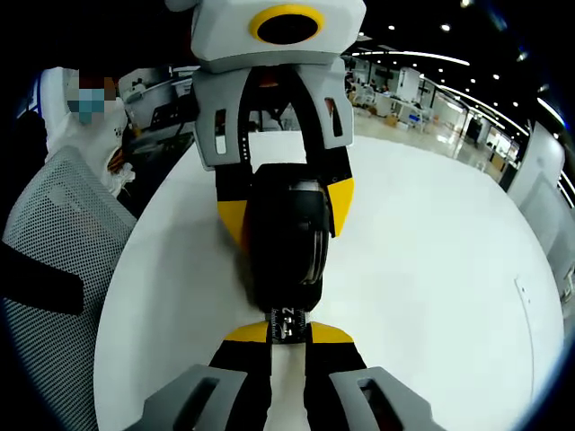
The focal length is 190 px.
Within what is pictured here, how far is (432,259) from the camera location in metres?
0.16

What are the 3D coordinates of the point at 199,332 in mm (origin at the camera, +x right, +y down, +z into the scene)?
(-70, 81, 119)

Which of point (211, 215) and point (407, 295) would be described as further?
point (211, 215)

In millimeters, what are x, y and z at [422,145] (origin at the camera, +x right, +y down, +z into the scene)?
(2345, -1472, 2543)

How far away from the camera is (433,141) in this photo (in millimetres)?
2856

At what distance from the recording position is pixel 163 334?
112 millimetres

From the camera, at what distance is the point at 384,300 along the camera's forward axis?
0.455ft

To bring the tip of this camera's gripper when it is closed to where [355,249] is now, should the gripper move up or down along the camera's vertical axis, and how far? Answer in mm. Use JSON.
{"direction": "up", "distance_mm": 41}

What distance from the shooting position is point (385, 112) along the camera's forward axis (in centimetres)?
318.5

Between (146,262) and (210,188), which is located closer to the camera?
(146,262)

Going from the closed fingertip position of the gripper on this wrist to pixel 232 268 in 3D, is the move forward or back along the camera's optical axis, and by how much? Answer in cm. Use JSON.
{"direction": "forward", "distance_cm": 3.5}

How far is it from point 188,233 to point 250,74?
0.544ft

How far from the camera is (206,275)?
15.3cm

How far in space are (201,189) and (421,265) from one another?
0.29 metres

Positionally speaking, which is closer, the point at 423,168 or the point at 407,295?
the point at 407,295

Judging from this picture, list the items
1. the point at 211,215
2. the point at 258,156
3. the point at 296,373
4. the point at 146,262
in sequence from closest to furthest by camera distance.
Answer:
the point at 296,373 < the point at 146,262 < the point at 211,215 < the point at 258,156

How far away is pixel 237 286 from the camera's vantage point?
0.15 meters

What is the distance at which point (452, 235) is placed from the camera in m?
0.19

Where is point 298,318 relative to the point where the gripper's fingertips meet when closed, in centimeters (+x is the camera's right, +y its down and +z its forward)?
(0.2, 0.0, -0.5)

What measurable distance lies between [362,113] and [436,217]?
420.3 cm

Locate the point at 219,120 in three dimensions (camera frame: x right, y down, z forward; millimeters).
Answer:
(-44, -67, 100)

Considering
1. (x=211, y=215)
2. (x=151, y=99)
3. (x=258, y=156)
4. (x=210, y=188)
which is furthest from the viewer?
(x=151, y=99)

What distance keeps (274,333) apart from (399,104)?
445.3 centimetres

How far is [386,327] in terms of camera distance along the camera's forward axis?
12.3cm

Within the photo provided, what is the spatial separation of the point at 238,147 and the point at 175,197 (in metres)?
0.18

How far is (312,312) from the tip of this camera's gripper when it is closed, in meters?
0.02

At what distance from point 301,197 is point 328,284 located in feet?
0.28
